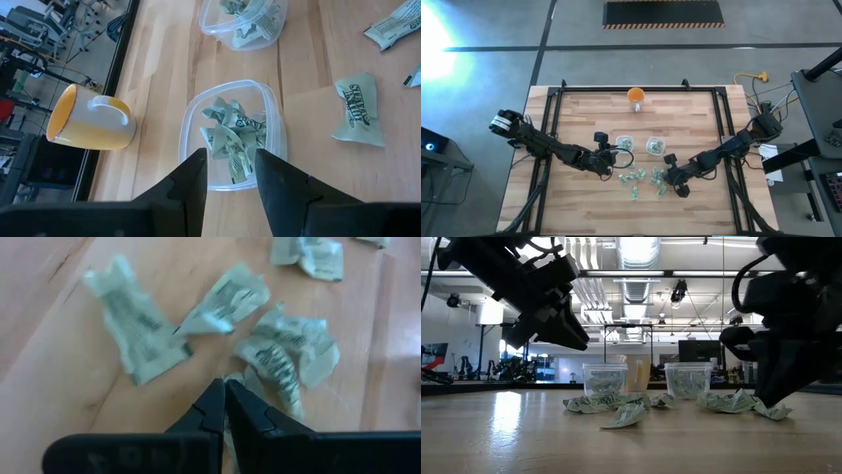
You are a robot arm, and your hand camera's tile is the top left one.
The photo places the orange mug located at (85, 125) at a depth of 28 centimeters.
